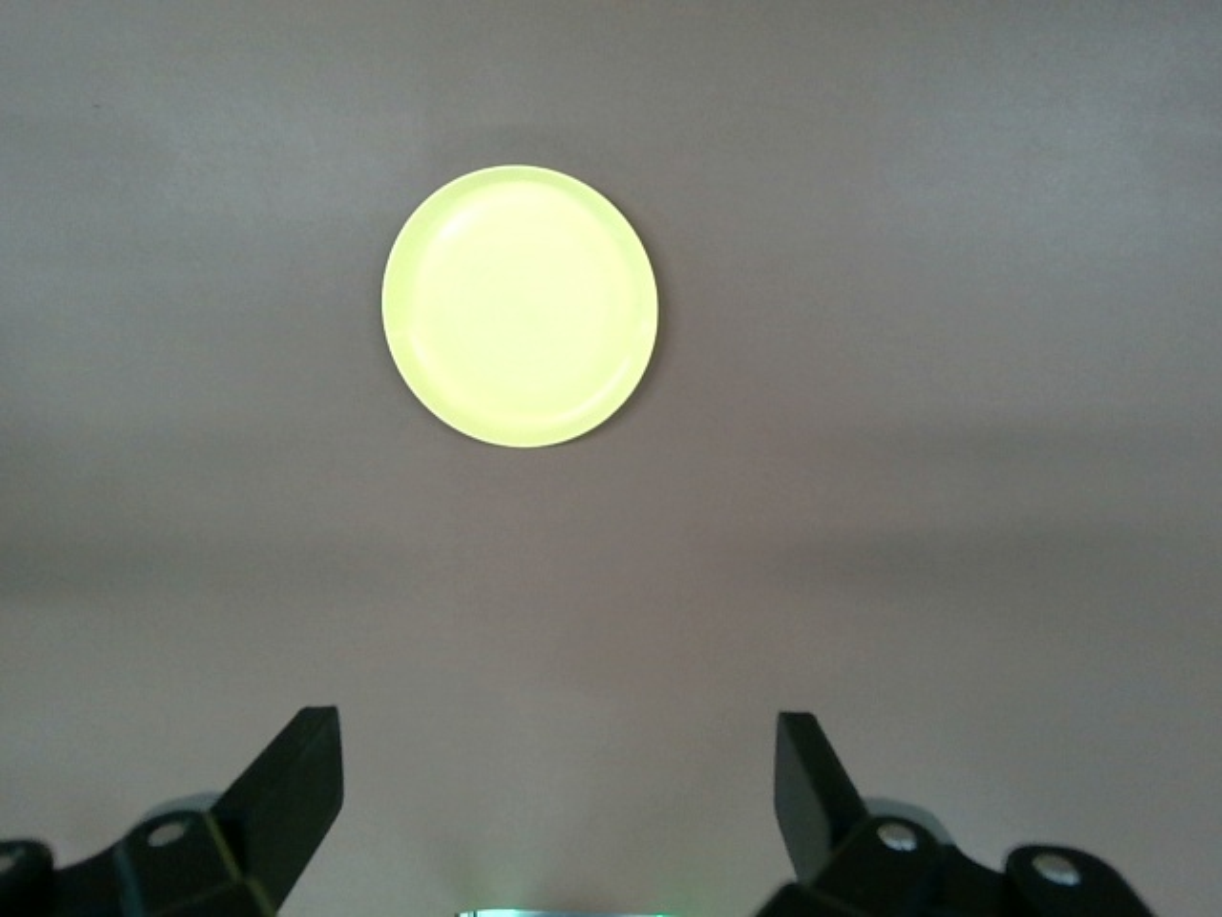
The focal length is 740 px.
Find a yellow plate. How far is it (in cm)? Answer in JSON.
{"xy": [520, 308], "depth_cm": 50.2}
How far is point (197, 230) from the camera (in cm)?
50.1
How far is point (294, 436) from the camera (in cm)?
53.4
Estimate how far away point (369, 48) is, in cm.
46.9
